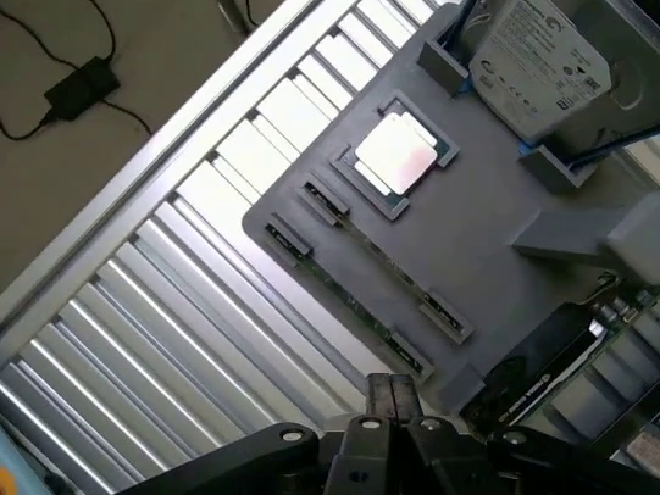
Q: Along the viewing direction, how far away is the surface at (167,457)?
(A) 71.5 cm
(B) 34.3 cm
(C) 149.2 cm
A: B
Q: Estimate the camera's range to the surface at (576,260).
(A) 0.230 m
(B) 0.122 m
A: A
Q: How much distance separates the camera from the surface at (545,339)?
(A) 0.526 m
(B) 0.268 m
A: B
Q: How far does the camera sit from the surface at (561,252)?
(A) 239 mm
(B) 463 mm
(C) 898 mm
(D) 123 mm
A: A
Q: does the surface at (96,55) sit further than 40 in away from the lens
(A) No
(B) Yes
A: B
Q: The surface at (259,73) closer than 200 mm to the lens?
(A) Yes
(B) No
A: B
